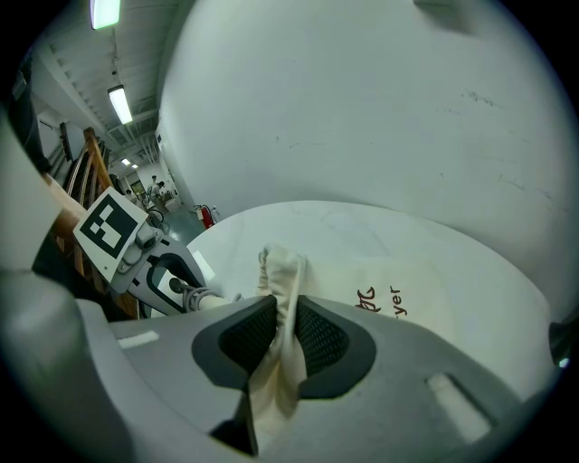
the desk located at x=362, y=235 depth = 11.0 inches
the surface at x=258, y=266 z distance from camera = 10.5 inches
camera distance difference the surface at x=213, y=119 vs the surface at x=213, y=266 = 13.2 inches
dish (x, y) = not in the image
